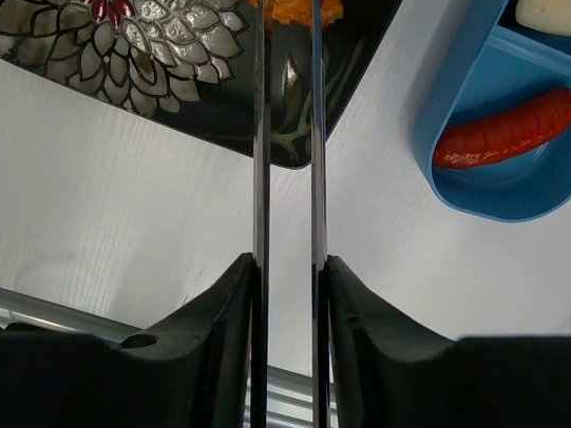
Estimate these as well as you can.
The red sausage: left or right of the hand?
Right
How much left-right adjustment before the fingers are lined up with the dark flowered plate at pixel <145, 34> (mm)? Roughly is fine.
Left: 81 mm
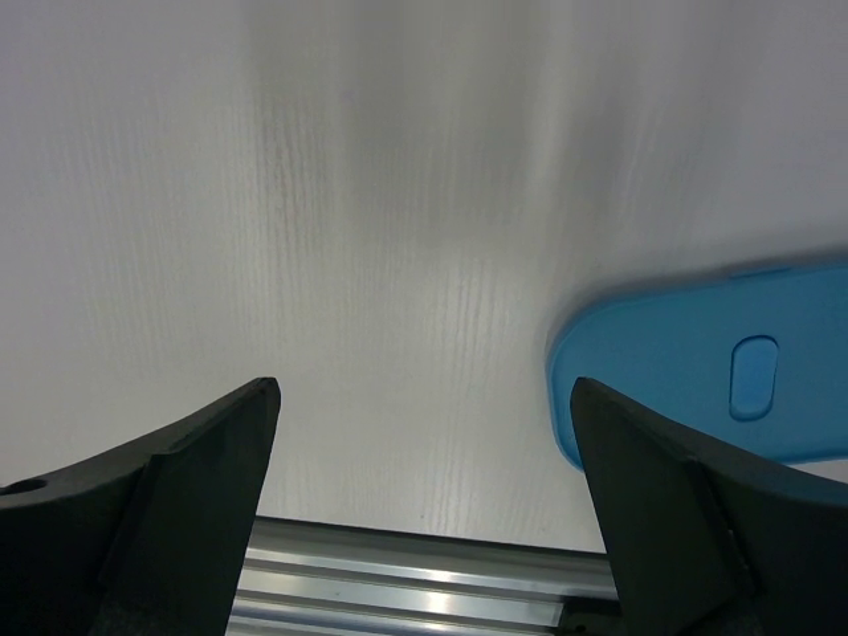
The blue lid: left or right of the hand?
Right
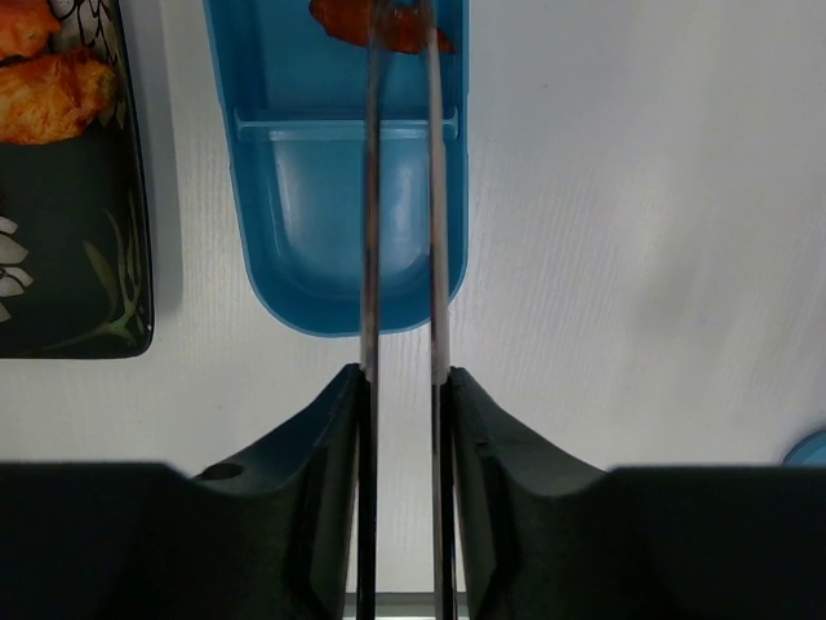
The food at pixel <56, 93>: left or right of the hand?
Left
